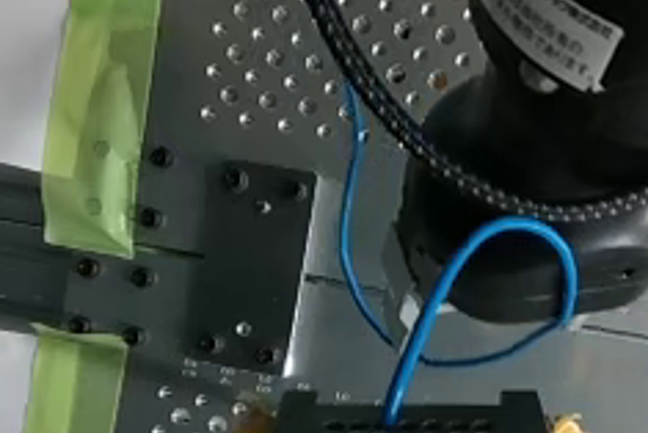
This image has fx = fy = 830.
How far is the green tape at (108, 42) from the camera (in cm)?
43.3
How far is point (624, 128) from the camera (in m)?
0.153
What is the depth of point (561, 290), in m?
0.206
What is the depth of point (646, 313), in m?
0.368
